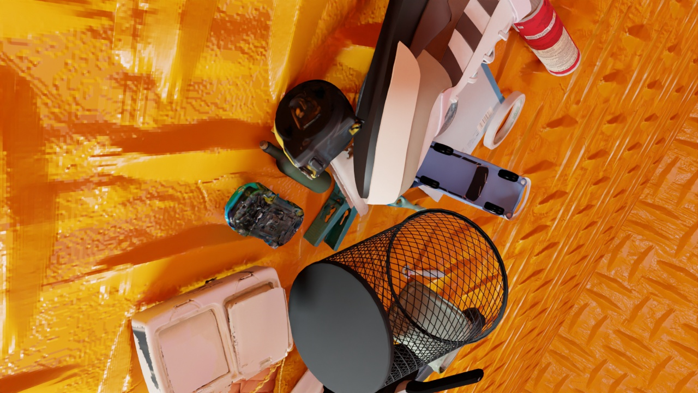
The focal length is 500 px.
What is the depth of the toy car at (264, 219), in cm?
46.8
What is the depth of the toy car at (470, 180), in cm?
60.9
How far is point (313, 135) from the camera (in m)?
0.40
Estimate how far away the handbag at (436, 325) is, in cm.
83.0
